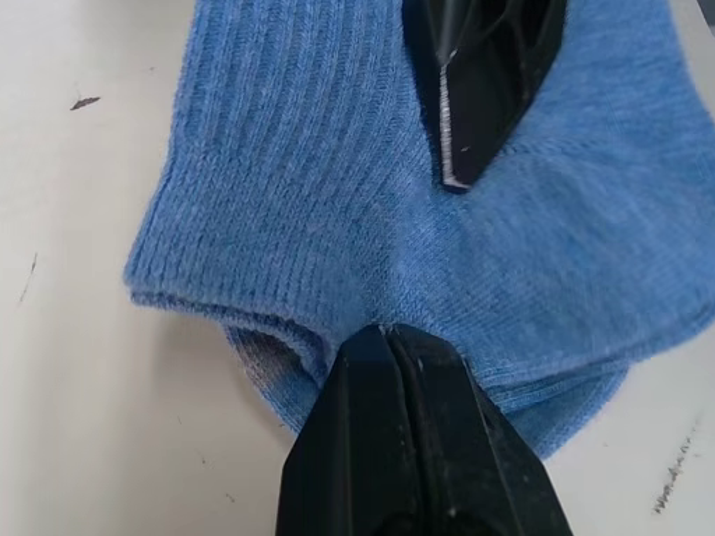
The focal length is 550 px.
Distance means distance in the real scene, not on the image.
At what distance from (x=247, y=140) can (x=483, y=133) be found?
45mm

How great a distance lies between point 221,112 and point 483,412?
0.062 metres

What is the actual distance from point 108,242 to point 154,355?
0.027 meters

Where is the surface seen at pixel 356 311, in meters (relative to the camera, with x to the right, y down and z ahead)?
(0.000, 0.007, 0.093)

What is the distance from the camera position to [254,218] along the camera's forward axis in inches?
3.51

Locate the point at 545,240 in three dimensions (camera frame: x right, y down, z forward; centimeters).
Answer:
(3.5, -0.5, 10.3)

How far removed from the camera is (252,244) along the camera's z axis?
8.7cm

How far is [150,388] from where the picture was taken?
0.312 ft

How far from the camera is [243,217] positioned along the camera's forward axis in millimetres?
88

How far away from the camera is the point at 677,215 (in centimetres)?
10.5

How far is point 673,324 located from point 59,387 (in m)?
0.110

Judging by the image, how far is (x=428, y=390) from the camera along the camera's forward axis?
0.070 metres

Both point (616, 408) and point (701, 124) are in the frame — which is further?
point (701, 124)

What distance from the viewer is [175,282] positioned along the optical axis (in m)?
0.082

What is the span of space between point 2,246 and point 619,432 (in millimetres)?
122

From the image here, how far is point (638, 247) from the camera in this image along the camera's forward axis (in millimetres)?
101

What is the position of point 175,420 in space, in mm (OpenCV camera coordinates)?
(-31, 26, 93)

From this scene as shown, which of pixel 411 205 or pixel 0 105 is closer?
pixel 411 205

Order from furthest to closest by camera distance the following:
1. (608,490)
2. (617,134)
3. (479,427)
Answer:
(617,134)
(608,490)
(479,427)

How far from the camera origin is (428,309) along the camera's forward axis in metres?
0.097

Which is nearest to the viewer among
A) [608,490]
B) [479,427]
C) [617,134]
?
[479,427]
